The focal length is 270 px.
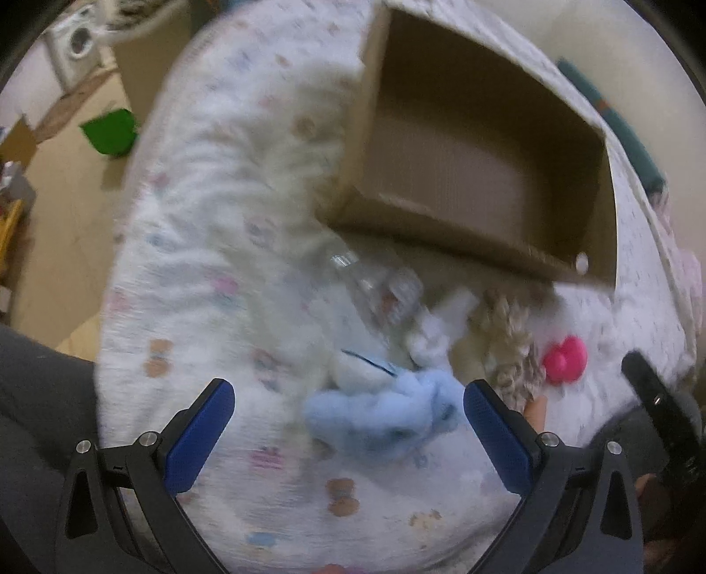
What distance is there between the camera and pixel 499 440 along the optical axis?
72mm

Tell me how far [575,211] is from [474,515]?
0.339 metres

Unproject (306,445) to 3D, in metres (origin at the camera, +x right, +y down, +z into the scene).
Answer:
(-0.027, 0.091, 0.152)

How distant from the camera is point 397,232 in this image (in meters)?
0.186

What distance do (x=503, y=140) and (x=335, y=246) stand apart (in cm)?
25.6

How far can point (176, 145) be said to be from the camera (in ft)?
0.612

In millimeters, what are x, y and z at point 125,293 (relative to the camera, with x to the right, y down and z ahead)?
(-159, -5, 144)

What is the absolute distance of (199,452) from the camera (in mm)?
71

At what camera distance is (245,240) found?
178 millimetres

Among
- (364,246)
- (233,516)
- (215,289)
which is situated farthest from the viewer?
(364,246)

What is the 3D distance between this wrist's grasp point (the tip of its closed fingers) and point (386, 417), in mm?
30

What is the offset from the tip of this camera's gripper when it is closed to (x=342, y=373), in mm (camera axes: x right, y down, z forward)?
(-4, 7, 20)

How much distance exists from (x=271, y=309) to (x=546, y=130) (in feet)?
1.144

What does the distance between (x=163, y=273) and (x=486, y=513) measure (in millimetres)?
303

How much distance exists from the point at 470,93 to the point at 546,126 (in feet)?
0.329

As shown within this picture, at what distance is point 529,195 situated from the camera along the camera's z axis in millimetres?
259

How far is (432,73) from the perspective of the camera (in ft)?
0.618

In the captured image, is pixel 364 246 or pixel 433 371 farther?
pixel 364 246

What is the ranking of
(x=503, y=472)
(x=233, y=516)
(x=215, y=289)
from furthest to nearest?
(x=215, y=289), (x=233, y=516), (x=503, y=472)

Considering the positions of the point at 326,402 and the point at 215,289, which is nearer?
the point at 326,402

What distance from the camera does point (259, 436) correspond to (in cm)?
14.8

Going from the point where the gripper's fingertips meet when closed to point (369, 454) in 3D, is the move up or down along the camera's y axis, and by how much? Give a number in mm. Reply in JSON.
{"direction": "down", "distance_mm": 44}

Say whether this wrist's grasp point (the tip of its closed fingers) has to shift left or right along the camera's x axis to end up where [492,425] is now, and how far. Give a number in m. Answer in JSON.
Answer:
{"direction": "right", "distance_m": 0.050}

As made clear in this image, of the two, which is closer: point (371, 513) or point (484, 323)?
point (371, 513)

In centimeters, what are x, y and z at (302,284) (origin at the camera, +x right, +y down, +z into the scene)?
(-3.2, -1.1, 18.4)

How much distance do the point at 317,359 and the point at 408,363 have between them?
0.222 ft

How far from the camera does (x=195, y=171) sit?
0.187 metres
